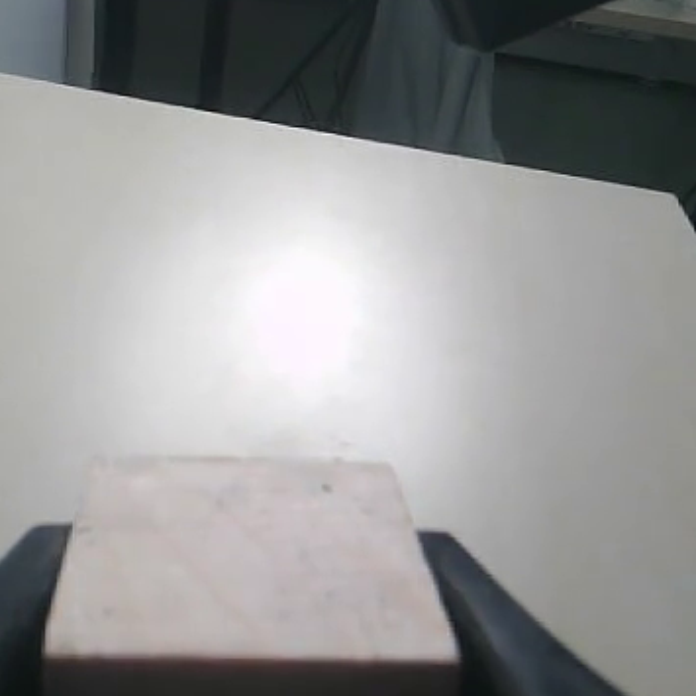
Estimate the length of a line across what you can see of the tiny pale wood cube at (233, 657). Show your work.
Real span ≈ 3.7 cm
Opposite edges: (46, 657), (455, 657)
Apparent span = 455 - 46 = 409 px
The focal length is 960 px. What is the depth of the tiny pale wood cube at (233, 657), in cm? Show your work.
Depth = focal length * real span / apparent span = 960 * 3.7 / 409 = 8.7 cm
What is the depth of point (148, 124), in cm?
80.7
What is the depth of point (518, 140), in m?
2.390
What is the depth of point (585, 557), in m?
0.448
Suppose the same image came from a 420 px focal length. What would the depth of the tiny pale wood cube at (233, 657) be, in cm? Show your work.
Depth = focal length * real span / apparent span = 420 * 3.7 / 409 = 3.8 cm
